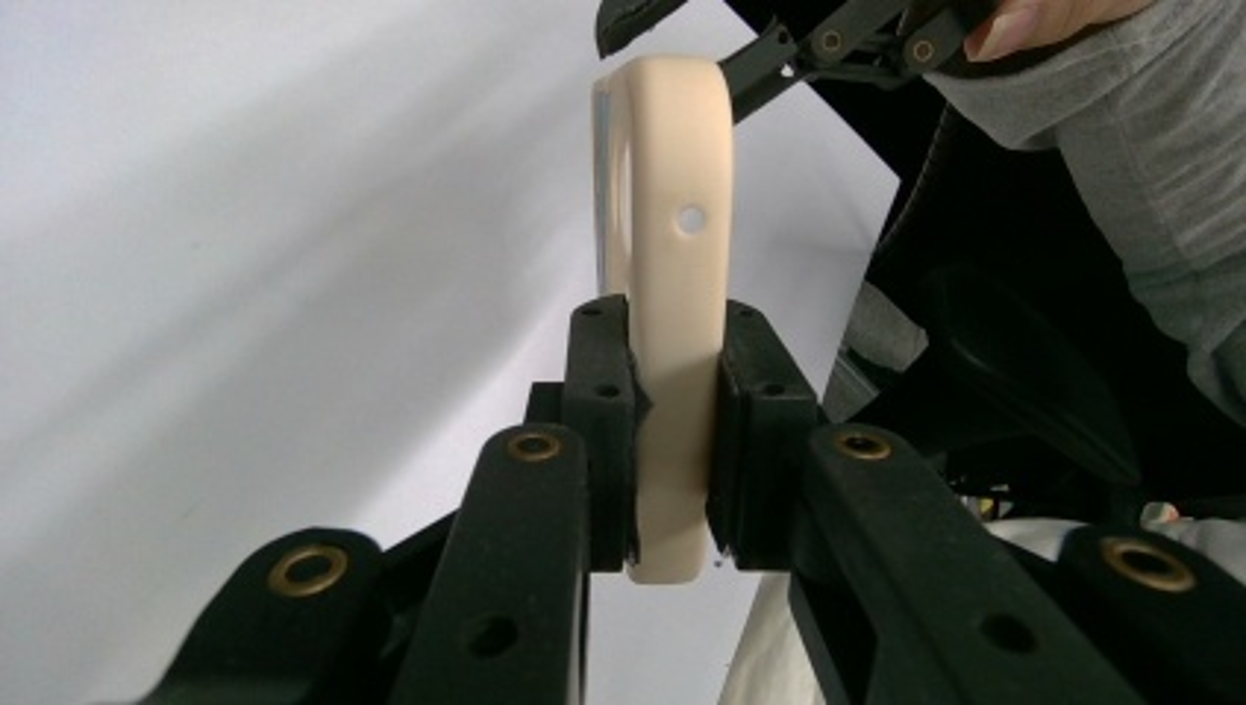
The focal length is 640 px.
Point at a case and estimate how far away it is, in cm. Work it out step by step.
Position in the image: (665, 295)
Edge pixels: (664, 57), (664, 583)
Span in pixels = 583 - 57 = 526 px
Real span ≈ 7.9 cm
Depth = focal length * real span / span in pixels = 640 * 7.9 / 526 = 9.6 cm
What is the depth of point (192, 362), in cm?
19.9
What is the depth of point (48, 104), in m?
0.205
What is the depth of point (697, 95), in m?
0.082
